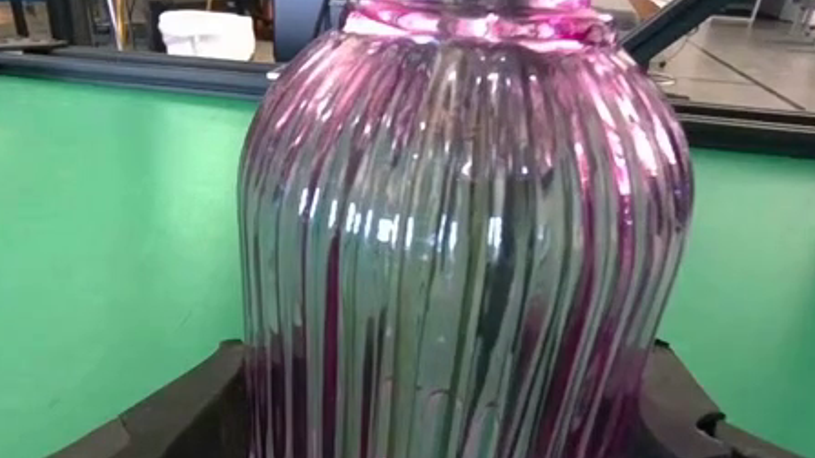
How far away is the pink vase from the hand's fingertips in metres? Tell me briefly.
0.046 m.

